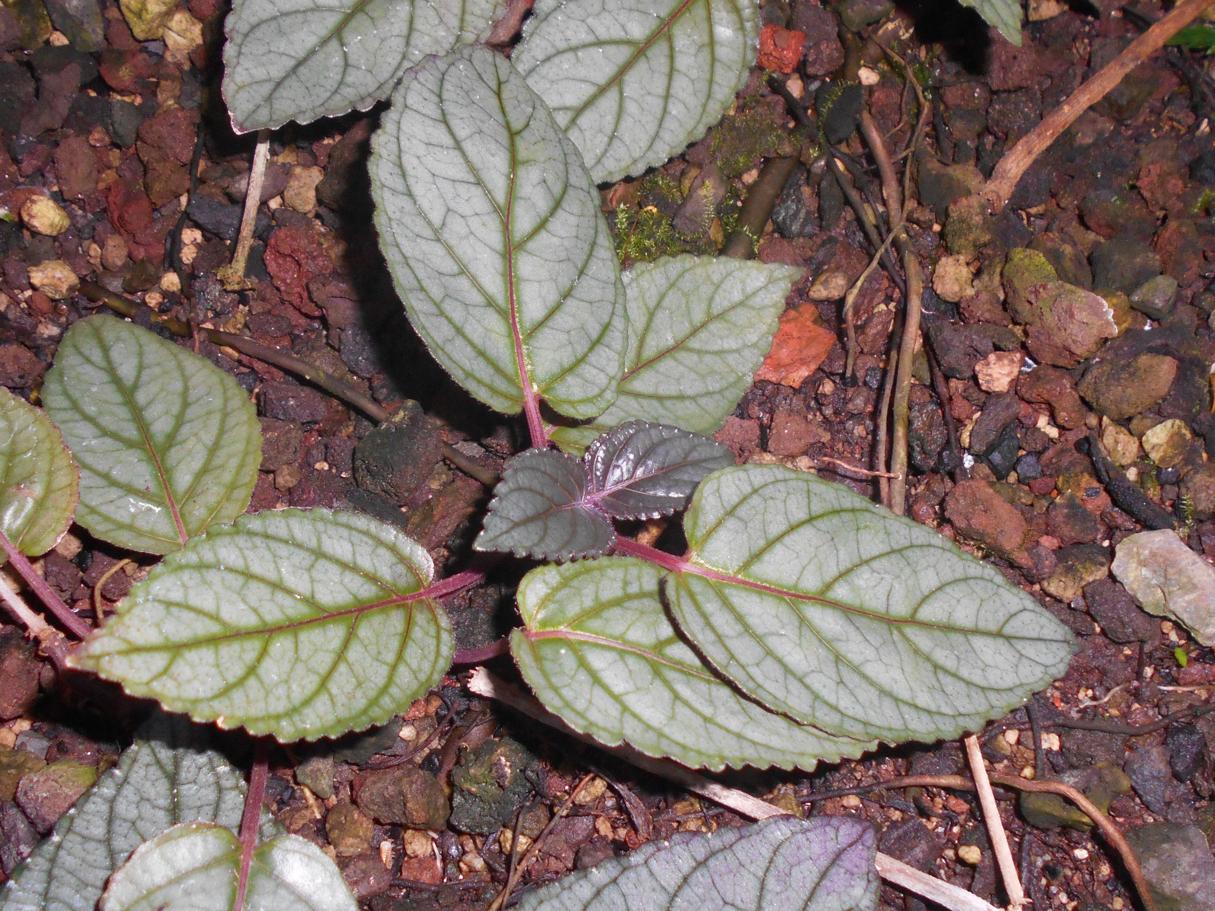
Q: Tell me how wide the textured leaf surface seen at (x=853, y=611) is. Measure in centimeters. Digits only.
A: 4.1
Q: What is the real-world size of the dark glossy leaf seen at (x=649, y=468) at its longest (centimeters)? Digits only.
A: 2.9
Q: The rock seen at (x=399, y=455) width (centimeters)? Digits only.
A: 1.6
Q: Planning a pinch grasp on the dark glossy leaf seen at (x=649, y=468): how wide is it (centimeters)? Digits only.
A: 1.9
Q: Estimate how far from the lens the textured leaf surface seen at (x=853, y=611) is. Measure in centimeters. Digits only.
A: 21.1
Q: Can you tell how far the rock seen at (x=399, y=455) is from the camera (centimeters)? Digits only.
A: 26.0
